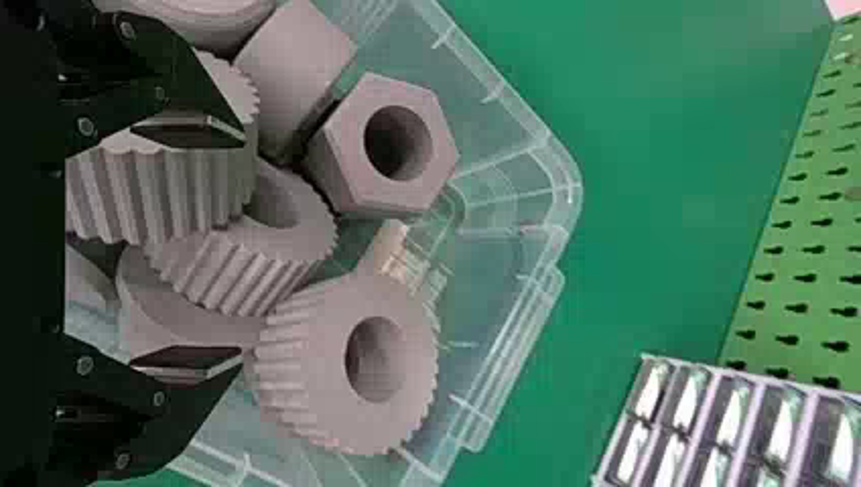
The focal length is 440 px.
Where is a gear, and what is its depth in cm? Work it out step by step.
Location: (342, 364)
Edges: (313, 443), (385, 277)
Span in the image = √((385 - 313)² + (443 - 277)²) = 181 px
Physical span ≈ 10.3 cm
Distance from the camera = focal length × physical span / span in the image = 440 × 10.3 / 181 = 25.0 cm
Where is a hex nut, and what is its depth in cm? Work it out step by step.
Location: (362, 165)
Edges: (341, 209), (433, 96)
Span in the image = √((433 - 341)² + (209 - 96)²) = 146 px
Physical span ≈ 10.0 cm
Distance from the camera = focal length × physical span / span in the image = 440 × 10.0 / 146 = 30.1 cm
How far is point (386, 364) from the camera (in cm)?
28.2
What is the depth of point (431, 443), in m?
0.26
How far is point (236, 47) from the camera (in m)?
0.26
